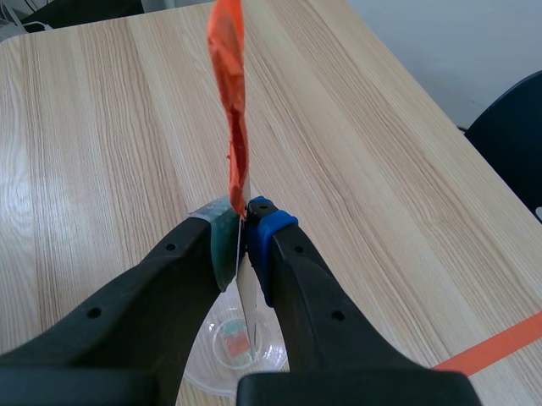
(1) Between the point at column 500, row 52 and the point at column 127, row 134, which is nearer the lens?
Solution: the point at column 127, row 134
